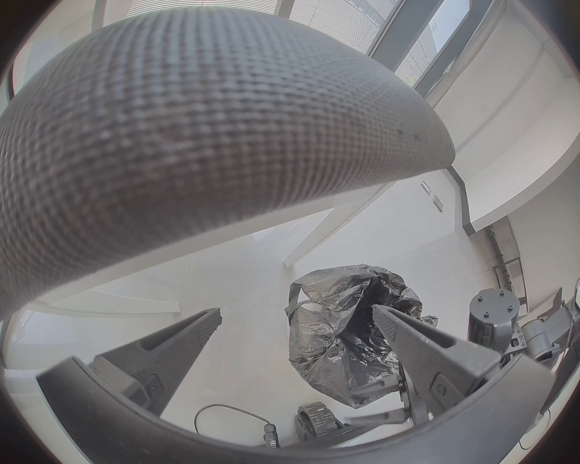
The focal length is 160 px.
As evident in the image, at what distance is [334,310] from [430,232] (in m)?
0.99

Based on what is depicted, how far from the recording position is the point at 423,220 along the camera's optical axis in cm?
81.5

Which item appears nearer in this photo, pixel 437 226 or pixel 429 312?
pixel 429 312

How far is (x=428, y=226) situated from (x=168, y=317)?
1.27 m

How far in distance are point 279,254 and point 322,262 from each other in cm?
14.1

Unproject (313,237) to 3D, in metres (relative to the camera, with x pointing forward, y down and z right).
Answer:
(0.285, 0.010, 0.041)

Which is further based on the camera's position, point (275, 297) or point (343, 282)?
point (275, 297)

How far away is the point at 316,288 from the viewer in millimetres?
231

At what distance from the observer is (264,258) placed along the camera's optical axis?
45.8 centimetres

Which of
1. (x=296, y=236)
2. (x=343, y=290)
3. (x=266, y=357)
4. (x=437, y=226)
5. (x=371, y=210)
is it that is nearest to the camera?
(x=343, y=290)

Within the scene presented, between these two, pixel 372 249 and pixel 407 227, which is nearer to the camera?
pixel 372 249

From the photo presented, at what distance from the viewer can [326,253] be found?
52.6cm

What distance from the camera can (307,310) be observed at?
0.21 m

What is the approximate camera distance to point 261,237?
1.588 ft

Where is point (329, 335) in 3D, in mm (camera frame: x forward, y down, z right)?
(180, 130, 50)

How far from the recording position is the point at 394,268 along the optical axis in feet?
1.93

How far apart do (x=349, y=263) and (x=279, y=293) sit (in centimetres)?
26.7

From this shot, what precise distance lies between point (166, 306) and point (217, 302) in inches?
5.05

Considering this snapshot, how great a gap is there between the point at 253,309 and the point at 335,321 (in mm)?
268

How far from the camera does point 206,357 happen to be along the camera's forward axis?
1.010 feet

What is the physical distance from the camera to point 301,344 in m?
0.18

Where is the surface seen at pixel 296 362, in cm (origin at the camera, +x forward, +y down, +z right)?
(17.1, 16.5, 0.8)

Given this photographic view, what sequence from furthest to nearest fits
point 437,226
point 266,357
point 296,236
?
point 437,226, point 296,236, point 266,357
